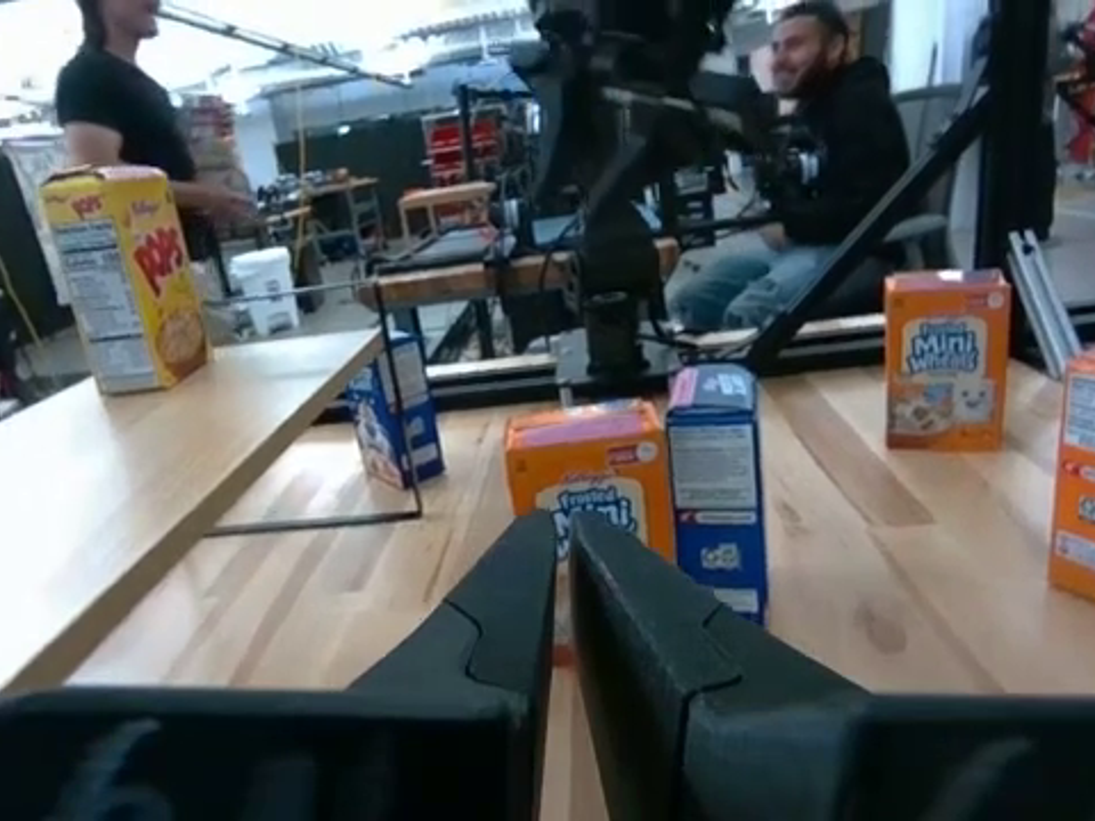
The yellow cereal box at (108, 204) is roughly 7.4 cm across.
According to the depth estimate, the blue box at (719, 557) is 36.0 cm from the camera.
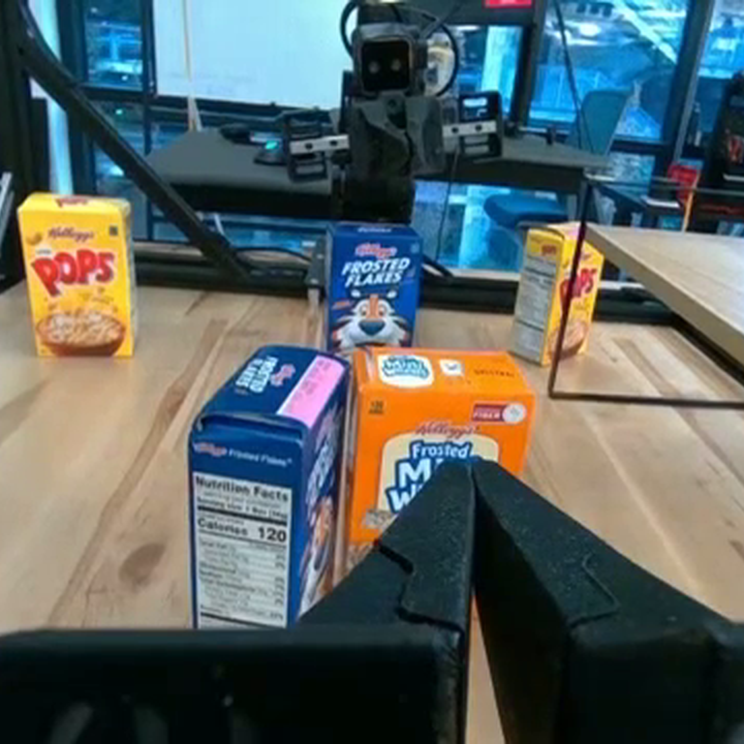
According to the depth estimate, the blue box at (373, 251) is 52.6 cm from the camera.
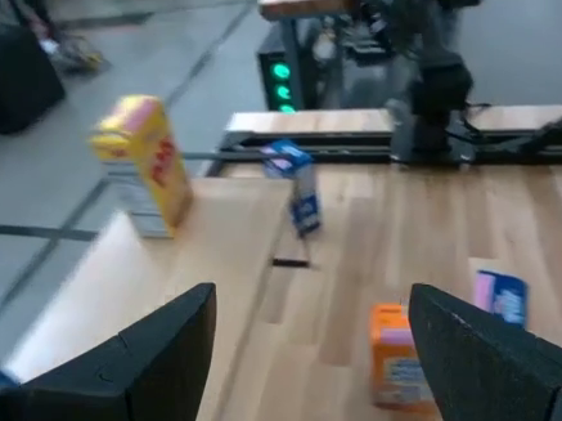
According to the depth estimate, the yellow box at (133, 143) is 35.7 cm from the camera.
